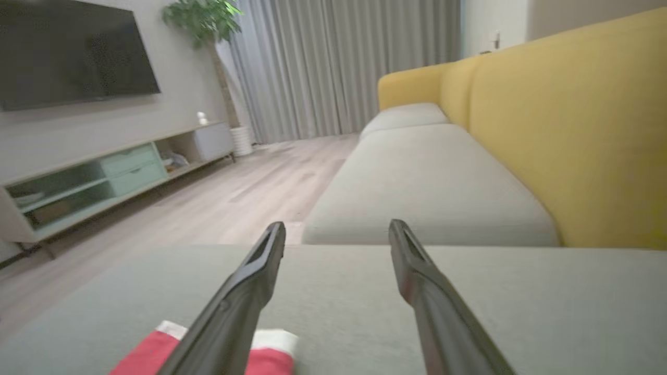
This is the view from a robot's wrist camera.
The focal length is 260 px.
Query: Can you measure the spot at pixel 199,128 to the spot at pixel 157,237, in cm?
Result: 144.9
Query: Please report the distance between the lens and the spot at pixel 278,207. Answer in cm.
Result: 163.7
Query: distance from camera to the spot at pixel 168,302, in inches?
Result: 15.0
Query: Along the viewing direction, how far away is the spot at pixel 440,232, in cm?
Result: 53.1
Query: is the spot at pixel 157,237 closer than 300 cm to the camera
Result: Yes
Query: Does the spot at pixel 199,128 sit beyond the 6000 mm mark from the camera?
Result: No
